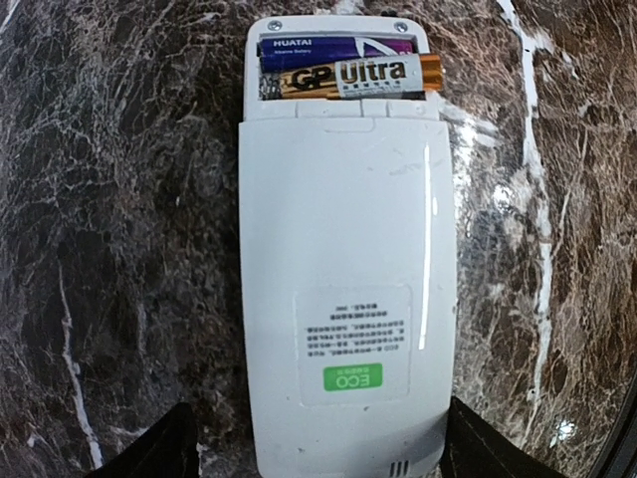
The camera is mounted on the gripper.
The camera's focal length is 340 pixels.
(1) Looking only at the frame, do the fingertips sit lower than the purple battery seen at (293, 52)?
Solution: Yes.
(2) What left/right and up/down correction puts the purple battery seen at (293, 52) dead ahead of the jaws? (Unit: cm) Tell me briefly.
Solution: Move 0.7 cm to the left and 10.0 cm up.
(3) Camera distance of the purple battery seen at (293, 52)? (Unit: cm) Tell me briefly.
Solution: 8.3 cm from the camera.
